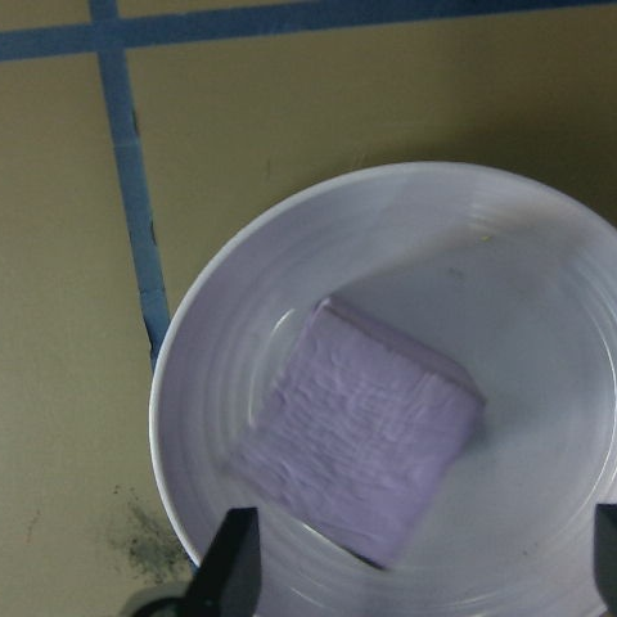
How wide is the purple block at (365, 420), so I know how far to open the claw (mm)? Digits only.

79

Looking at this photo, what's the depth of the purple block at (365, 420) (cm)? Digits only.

23.9

